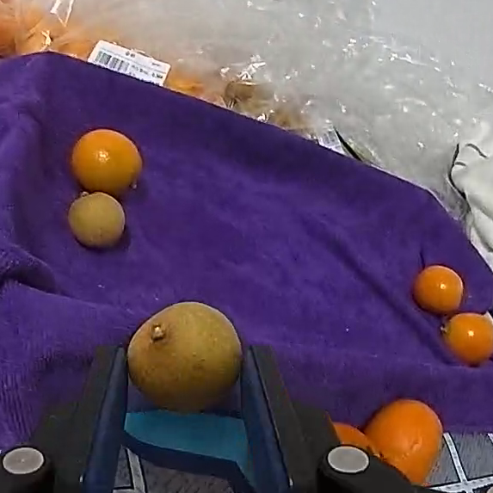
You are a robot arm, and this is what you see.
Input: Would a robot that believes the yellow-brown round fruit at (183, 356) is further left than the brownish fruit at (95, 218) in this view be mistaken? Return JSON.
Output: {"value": "yes"}
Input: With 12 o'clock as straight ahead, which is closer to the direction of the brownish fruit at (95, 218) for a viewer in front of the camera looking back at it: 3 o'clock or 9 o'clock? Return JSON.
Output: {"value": "3 o'clock"}
